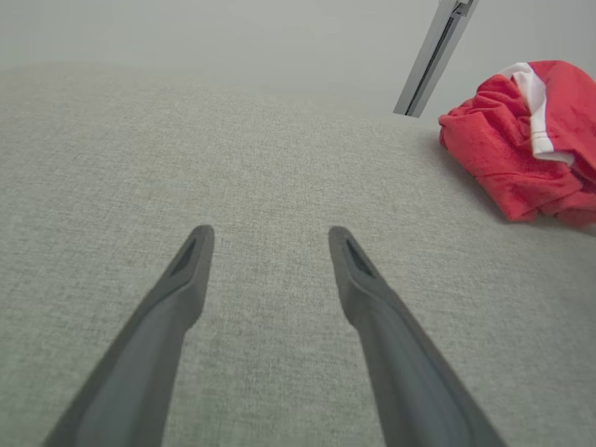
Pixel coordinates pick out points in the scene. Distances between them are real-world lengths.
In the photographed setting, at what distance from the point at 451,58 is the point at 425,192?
1.754ft

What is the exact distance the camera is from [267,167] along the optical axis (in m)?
0.230

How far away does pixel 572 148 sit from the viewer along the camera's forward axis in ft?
0.672

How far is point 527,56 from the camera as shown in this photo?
0.610 metres

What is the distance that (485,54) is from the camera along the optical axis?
2.013 ft

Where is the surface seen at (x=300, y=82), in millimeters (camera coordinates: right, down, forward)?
(5, -306, 655)

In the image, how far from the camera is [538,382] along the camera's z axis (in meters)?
0.153

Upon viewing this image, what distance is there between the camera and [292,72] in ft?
2.108

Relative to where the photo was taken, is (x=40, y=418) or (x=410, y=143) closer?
(x=40, y=418)

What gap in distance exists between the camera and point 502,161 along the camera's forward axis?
23.1 cm

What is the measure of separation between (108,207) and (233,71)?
1.864ft

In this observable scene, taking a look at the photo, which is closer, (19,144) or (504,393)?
(504,393)

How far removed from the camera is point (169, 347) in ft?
0.227

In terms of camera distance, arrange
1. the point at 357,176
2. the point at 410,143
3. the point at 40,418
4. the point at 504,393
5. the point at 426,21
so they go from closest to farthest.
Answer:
the point at 40,418 → the point at 504,393 → the point at 357,176 → the point at 410,143 → the point at 426,21

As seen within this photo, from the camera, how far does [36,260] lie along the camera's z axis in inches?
5.48

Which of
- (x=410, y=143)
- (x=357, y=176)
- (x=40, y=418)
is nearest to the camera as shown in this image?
(x=40, y=418)

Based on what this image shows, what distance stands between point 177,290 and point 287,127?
0.239m

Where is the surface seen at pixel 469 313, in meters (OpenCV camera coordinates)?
(0.093, 0.049, 0.171)

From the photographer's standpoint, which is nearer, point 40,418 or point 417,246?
point 40,418

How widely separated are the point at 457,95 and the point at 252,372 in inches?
29.14

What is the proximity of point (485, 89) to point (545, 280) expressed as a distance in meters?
0.178

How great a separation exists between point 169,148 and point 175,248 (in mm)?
100

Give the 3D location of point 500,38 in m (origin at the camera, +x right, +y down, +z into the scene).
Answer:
(0.396, -0.363, 0.593)
